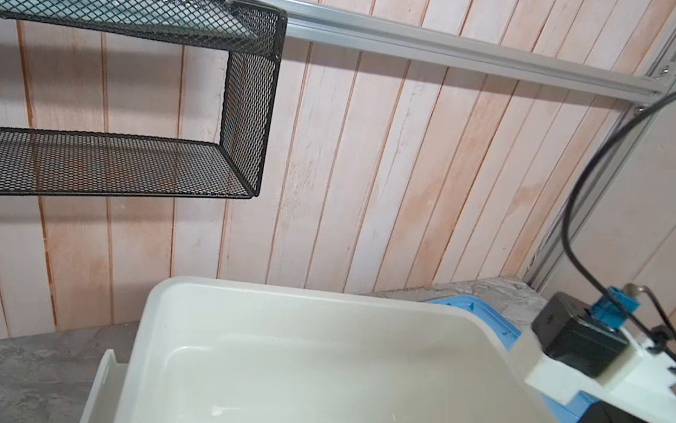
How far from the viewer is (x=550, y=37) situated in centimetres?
65.7

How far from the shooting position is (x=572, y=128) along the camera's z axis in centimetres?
78.5

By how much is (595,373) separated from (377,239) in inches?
17.83

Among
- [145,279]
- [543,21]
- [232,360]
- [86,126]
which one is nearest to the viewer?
[232,360]

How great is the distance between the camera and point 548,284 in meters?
0.931

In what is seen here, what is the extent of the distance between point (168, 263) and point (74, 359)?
0.495ft

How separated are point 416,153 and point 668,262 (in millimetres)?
497

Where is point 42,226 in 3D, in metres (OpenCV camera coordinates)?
(-0.320, 0.014, 0.398)

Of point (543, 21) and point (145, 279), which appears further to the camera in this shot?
point (543, 21)

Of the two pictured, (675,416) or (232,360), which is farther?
(232,360)

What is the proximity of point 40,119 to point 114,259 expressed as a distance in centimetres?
16.6

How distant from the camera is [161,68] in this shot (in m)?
0.403

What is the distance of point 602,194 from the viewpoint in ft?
2.808

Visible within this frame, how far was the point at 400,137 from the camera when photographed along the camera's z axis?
0.605 m

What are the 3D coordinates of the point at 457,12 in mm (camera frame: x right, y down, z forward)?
(141, -225, 559)

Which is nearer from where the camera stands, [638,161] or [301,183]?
[301,183]

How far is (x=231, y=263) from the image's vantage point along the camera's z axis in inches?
21.51

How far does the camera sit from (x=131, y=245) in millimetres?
459

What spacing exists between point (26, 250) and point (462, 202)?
643 millimetres

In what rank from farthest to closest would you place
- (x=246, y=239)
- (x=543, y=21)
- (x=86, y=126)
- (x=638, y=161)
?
(x=638, y=161) > (x=543, y=21) > (x=246, y=239) > (x=86, y=126)

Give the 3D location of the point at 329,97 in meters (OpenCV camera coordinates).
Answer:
(-0.015, -0.127, 0.520)

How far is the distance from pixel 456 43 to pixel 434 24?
5.3 centimetres

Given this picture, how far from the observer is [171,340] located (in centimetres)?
33.2
